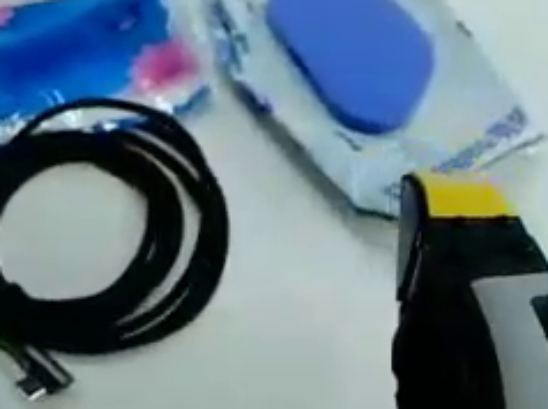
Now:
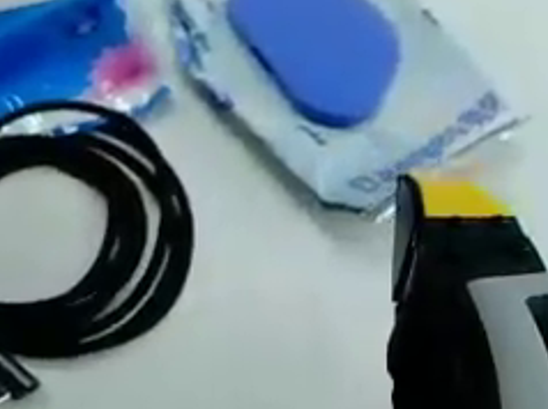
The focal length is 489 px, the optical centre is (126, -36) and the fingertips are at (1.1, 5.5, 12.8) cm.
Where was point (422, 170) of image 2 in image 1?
[439, 176]
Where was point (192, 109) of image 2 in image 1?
[231, 110]
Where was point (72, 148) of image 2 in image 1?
[111, 145]
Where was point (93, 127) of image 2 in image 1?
[132, 125]
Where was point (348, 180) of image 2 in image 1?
[382, 187]
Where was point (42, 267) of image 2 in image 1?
[80, 264]
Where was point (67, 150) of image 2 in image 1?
[106, 147]
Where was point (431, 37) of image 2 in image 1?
[464, 49]
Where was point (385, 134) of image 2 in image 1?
[418, 143]
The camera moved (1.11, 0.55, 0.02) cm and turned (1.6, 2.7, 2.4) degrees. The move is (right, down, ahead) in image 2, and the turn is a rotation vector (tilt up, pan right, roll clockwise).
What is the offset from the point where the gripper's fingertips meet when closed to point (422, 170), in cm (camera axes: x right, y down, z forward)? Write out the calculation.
Same point in image 1: (439, 176)
Lens distortion: too large to triangulate
Estimated depth ≈ 14.5 cm
Right of the camera ≈ 11.0 cm
Down from the camera ≈ 7.7 cm
Offset = (right, down, depth) − fingertips = (11.0, 7.7, 14.5) − (1.1, 5.5, 12.8) = (9.9, 2.2, 1.7) cm
Between the fingers? no
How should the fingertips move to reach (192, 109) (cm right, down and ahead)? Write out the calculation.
Same point in image 1: (231, 110)
Lens distortion: too large to triangulate
Estimated depth ≈ 21.6 cm
Right of the camera ≈ 3.0 cm
Down from the camera ≈ 6.7 cm
Offset = (right, down, depth) − fingertips = (3.0, 6.7, 21.6) − (1.1, 5.5, 12.8) = (1.9, 1.2, 8.8) cm
Between the fingers? no
